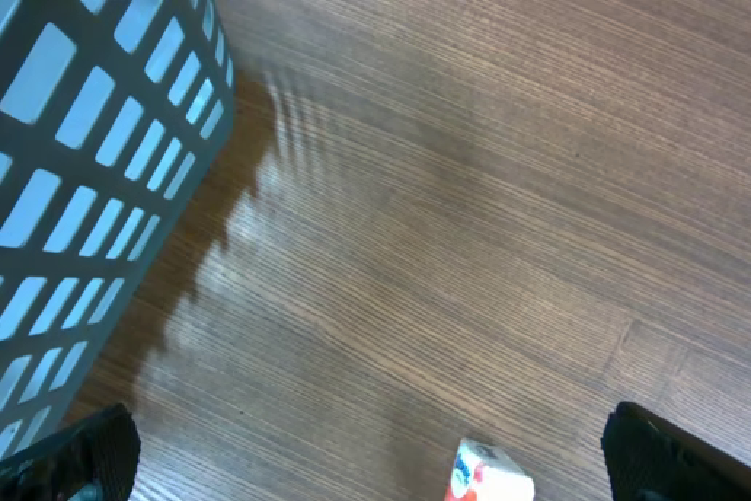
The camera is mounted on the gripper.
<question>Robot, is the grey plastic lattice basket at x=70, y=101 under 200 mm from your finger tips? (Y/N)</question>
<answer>Y</answer>
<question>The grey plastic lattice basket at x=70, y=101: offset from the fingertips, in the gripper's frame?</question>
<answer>90 mm to the left, 54 mm up, 76 mm forward</answer>
